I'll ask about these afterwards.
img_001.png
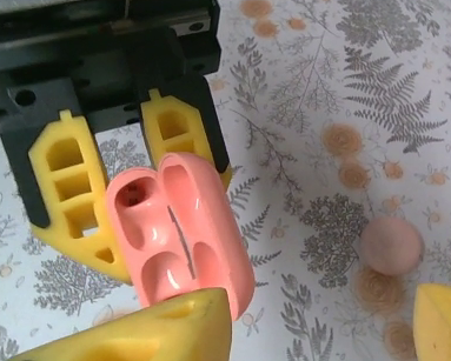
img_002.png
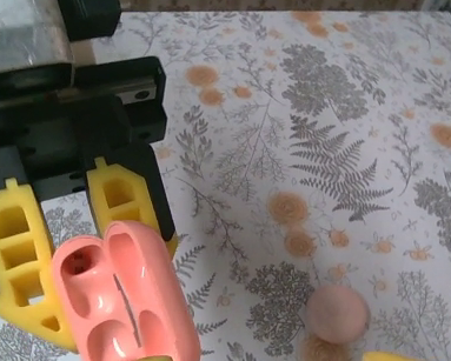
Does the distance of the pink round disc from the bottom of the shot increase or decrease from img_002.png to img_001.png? increase
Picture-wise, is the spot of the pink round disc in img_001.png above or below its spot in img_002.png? above
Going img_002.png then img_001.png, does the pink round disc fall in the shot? no
